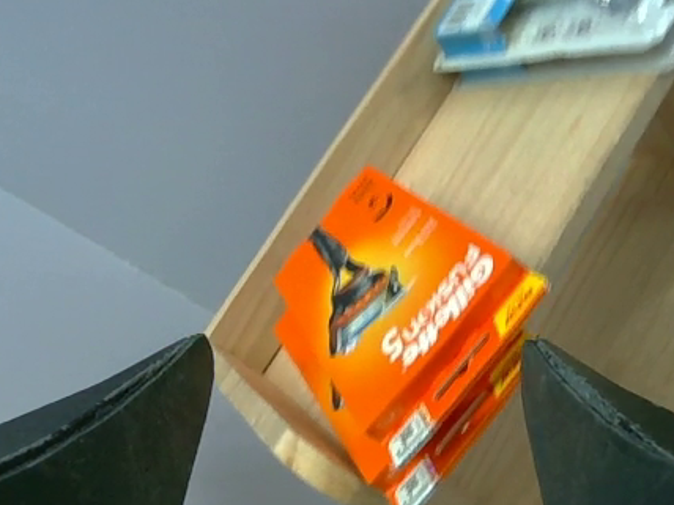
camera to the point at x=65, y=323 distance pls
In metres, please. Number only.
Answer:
0.588
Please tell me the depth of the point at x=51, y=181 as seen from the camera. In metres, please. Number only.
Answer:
0.606
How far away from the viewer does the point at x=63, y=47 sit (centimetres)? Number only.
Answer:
55.6
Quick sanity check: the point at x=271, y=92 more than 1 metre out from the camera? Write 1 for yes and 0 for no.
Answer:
0
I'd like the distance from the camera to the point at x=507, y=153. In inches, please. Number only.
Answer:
15.3
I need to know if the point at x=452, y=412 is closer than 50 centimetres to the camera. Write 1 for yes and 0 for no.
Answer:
1
